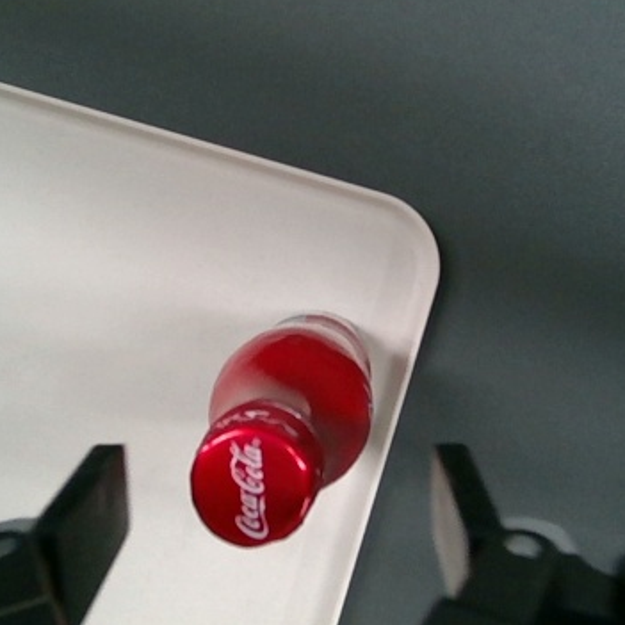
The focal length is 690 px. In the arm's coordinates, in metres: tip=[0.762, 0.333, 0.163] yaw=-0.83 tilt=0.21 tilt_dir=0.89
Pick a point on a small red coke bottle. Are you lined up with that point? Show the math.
Small red coke bottle: at (264, 490)
Where the gripper would land: (271, 469)
Gap right in the picture ~ -0.001 m
Gap up in the picture ~ -0.003 m
Picture right, in the arm's axes = (cos(yaw), sin(yaw)) = (cos(-0.83), sin(-0.83)) = (0.675, -0.738)
Picture up, in the arm's axes = (-sin(yaw), cos(yaw)) = (0.738, 0.675)
Move = gap right * picture right + gap up * picture up = -0.001 * (0.675, -0.738) + (-0.003) * (0.738, 0.675) = (-0.003, -0.001) m
Goal = tip + move = (0.762, 0.333) + (-0.003, -0.001) = (0.759, 0.332) m
Distance to move = sqrt((-0.003)**2 + (-0.001)**2) = 0.003 m
Lined up (within 0.02 m)? 0.003 < 0.02, so yes
